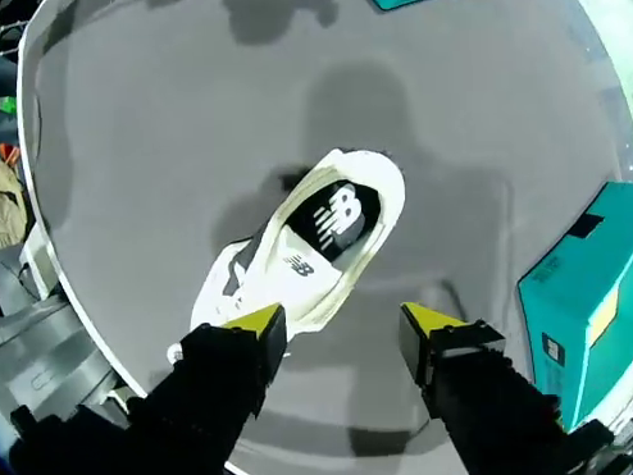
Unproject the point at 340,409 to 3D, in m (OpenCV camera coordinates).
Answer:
(0.028, 0.257, 0.346)

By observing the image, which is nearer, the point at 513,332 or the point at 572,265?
the point at 572,265

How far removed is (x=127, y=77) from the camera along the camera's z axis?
0.814ft

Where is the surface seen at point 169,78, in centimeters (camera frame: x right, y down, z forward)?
(-18.3, -18.3, 25.1)

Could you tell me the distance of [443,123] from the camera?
0.26 meters

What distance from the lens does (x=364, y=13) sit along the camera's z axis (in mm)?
234

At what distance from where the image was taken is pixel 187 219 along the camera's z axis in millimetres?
287

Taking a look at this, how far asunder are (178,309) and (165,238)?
9.2cm

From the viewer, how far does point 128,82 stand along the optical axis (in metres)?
0.25

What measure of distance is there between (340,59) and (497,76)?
208mm

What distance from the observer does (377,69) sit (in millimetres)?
250

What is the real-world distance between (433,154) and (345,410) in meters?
0.37

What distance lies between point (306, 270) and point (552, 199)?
1.174ft

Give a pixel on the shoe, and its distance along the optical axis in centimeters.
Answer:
(300, 251), 20.0 centimeters

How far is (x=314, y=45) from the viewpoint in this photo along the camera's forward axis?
0.24 meters

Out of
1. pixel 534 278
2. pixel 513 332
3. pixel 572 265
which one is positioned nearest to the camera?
pixel 572 265

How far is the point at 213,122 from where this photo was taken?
264 mm

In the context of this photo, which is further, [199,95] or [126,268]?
[126,268]
